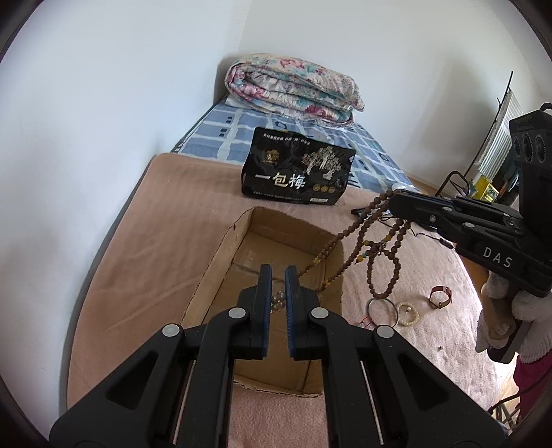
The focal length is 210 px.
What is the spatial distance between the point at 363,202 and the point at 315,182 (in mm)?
192

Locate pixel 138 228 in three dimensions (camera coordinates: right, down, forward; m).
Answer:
(-0.245, 0.020, 0.319)

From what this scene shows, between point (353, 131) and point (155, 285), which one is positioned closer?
point (155, 285)

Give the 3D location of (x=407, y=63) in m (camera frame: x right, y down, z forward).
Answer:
(1.018, -1.201, 1.088)

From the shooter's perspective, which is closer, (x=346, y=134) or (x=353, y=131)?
(x=346, y=134)

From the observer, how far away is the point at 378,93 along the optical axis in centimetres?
130.6

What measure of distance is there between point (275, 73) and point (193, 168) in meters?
0.704

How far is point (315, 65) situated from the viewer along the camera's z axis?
34.44 inches

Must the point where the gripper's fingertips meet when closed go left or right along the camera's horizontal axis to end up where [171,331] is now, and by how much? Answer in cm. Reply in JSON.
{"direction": "left", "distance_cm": 3.8}

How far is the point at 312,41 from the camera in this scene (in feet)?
3.471

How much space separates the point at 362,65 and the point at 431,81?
677mm

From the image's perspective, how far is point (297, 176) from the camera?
17.53 inches

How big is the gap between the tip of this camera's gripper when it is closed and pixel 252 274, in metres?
0.203

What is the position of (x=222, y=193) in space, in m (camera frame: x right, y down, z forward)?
(-0.116, -0.052, 0.445)

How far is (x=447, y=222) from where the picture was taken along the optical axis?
0.348 ft

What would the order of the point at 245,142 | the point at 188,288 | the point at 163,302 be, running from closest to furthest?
the point at 163,302
the point at 188,288
the point at 245,142

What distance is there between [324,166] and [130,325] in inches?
18.23

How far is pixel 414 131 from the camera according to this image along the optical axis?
1502 mm

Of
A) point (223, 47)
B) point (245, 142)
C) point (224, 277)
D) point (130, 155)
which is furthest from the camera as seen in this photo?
point (223, 47)

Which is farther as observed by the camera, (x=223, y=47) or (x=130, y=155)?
(x=223, y=47)

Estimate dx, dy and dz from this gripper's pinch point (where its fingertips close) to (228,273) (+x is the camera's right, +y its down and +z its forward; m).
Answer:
(-0.074, 0.051, 0.182)

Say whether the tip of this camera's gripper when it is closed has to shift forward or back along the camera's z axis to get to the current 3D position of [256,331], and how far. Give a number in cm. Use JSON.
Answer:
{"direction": "back", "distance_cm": 5.8}

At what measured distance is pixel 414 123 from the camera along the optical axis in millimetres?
1446

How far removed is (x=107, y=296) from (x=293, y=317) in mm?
297

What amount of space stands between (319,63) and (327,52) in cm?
10.5

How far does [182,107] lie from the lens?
55.8 centimetres

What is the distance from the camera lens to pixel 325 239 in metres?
0.357
